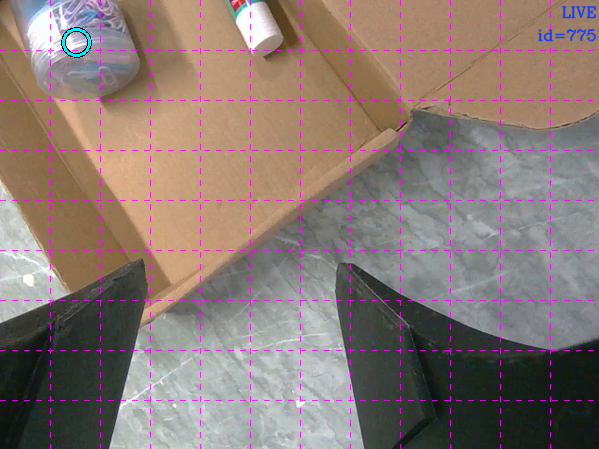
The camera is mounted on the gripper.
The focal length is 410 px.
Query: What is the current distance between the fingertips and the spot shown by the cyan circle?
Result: About 158 millimetres.
